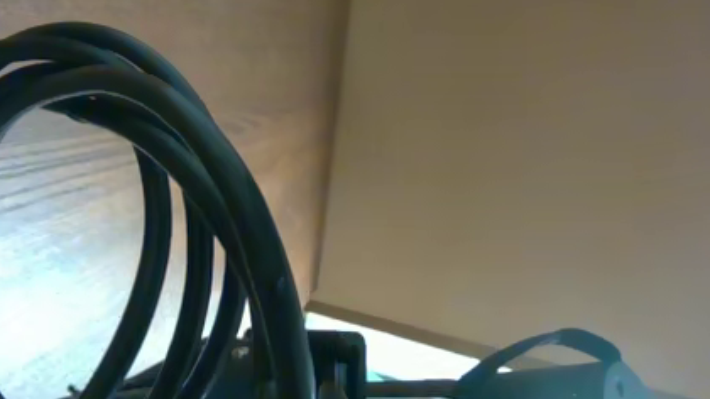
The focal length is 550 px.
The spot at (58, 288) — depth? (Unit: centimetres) 34.4 cm.
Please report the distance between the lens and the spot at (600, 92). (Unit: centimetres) 86.5 cm.
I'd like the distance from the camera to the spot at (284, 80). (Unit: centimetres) 68.5 cm.
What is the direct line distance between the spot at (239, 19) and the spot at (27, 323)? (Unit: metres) 0.346 m.
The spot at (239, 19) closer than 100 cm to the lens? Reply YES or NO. YES.
